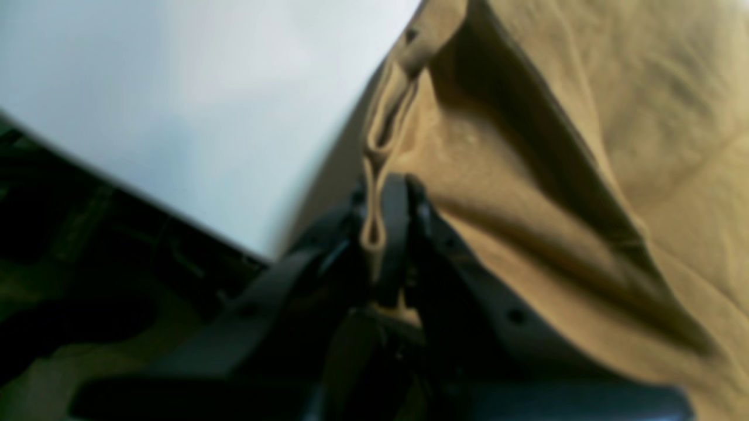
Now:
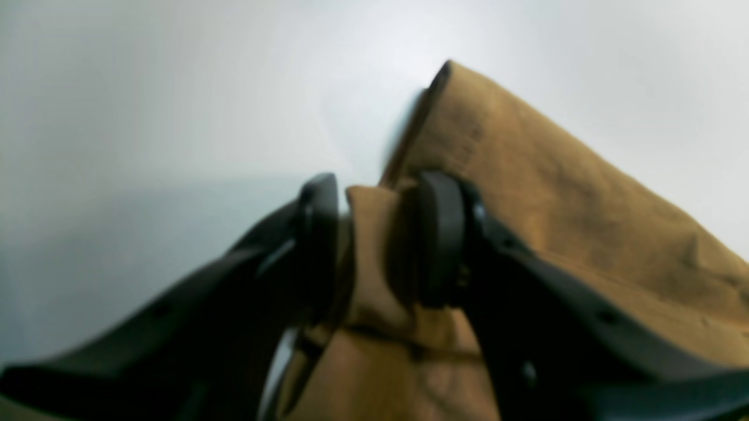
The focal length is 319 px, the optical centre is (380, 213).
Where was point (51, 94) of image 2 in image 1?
out of view
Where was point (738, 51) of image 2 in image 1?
out of view
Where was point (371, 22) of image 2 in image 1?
out of view
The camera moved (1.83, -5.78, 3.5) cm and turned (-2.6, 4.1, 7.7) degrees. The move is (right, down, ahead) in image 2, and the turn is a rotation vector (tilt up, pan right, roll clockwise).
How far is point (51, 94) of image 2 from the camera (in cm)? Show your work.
Match in image 1: out of view, so can't triangulate
Depth by eye: about 10.5 cm
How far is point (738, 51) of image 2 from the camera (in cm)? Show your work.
Match in image 1: out of view, so can't triangulate
Depth by eye: about 17.8 cm
